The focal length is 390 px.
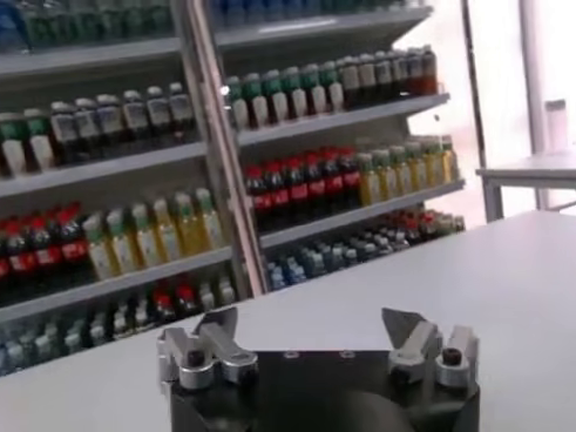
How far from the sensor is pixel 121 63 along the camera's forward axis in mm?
1266

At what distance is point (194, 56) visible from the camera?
45.63 inches

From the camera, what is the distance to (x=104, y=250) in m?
1.208

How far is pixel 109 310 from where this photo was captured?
1393 millimetres

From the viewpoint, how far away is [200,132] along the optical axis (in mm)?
1276

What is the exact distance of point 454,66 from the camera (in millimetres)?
2156

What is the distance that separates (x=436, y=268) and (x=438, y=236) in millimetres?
1036

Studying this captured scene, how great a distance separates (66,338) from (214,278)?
528 millimetres

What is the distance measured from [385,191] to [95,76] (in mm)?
1124

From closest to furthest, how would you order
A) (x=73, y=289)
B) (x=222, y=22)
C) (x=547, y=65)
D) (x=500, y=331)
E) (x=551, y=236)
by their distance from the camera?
(x=500, y=331)
(x=551, y=236)
(x=73, y=289)
(x=222, y=22)
(x=547, y=65)

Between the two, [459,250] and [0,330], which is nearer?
[459,250]

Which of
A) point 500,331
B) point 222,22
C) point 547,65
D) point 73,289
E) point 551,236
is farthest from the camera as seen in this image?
point 547,65

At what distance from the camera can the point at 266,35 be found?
134.4 cm

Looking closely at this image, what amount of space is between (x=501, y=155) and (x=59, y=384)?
2519mm

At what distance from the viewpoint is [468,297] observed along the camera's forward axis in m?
0.495

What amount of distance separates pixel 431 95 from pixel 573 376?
1.375 m

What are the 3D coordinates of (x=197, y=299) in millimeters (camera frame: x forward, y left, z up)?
(1343, 315, -292)

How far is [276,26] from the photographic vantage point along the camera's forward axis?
135.8 cm

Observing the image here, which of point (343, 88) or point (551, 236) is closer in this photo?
point (551, 236)

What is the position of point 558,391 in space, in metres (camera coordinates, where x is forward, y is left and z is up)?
(0.311, -0.222, -0.143)

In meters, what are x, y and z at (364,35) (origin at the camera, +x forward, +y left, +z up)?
(1.579, -0.310, 0.731)

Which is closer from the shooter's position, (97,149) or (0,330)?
(97,149)

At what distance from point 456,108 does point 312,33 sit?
1179 mm
